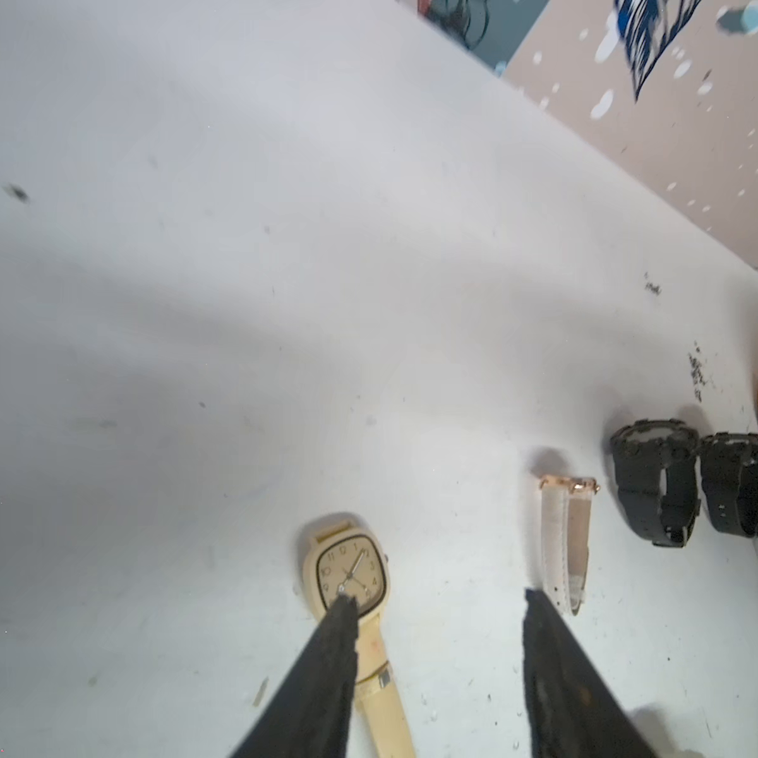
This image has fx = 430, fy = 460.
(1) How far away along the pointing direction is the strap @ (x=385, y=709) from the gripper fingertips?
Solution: Projected onto the approach axis, the distance from the fingertips to the strap @ (x=385, y=709) comes to 0.030 m.
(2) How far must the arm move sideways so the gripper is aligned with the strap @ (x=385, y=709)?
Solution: Measured left/right from the fingertips, the strap @ (x=385, y=709) sits 0.021 m left.
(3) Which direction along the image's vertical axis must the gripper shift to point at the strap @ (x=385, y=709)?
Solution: Going by the hand-eye camera, the hand must shift toward the strap @ (x=385, y=709) down.
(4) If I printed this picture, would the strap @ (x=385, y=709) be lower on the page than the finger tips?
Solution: Yes.
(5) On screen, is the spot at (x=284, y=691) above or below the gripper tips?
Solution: The spot at (x=284, y=691) appears below the gripper tips in the photo.
